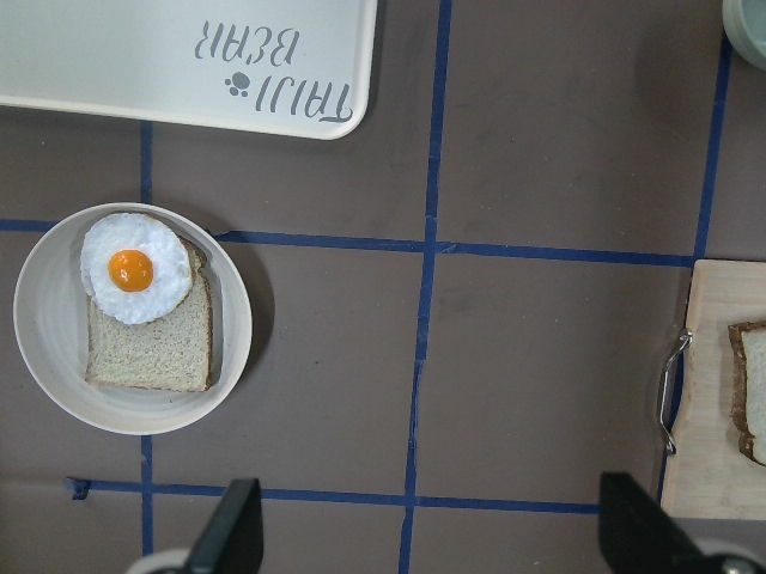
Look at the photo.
Along the approach direction, how far must the gripper still advance to reach the bread at (746,335)?
Approx. 309 mm
In which lateral direction, left or right, does the bread at (746,335) sit relative to the gripper?
Right
